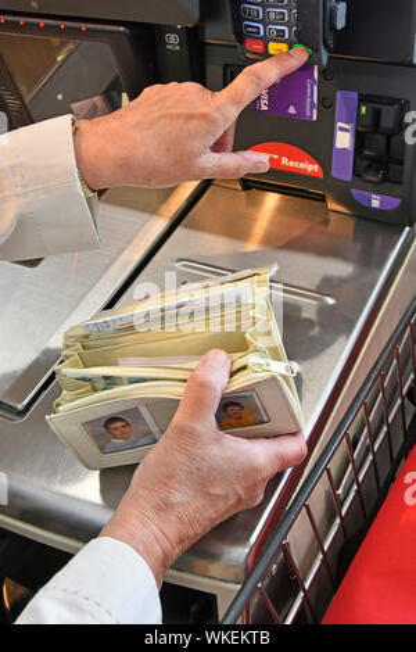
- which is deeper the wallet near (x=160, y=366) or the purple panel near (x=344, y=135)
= purple panel
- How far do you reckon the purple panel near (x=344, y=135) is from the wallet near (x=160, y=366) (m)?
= 0.286
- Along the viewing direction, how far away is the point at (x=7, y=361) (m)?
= 0.898
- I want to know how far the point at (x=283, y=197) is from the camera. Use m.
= 0.999
